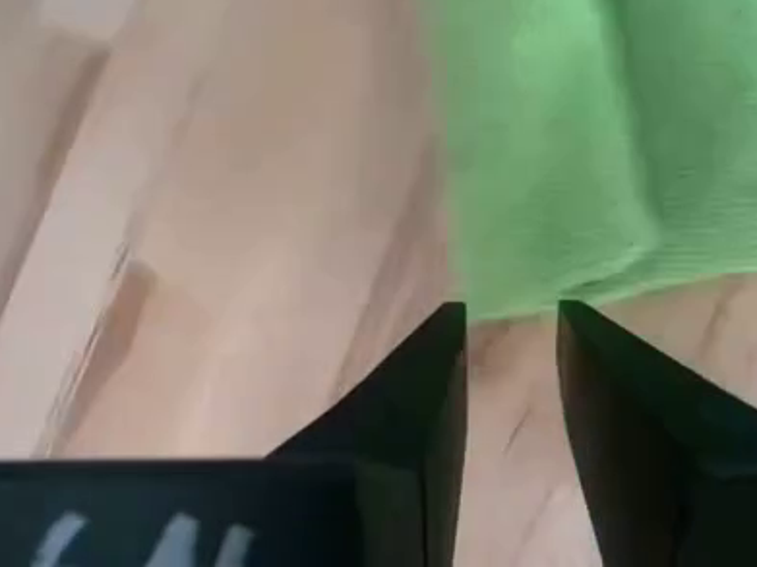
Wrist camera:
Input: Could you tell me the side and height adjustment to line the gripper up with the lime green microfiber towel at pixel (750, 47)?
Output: Correction is 5.2 cm right and 4.3 cm up.
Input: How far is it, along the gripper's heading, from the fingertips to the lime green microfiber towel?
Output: Something like 4.3 cm.
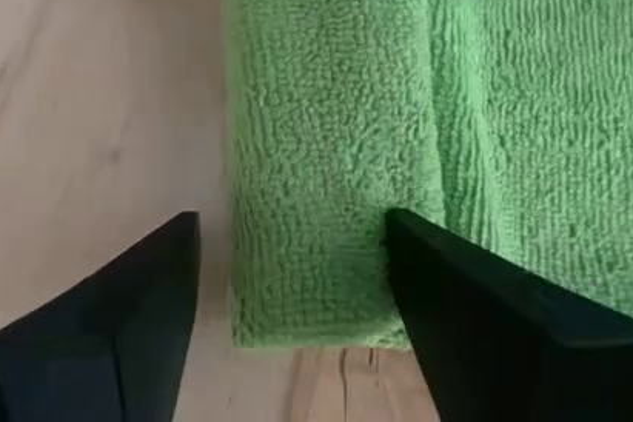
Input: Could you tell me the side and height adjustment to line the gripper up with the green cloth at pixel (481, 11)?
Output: Correction is 5.1 cm right and 4.3 cm up.
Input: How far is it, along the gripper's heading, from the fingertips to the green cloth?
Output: Something like 4.2 cm.
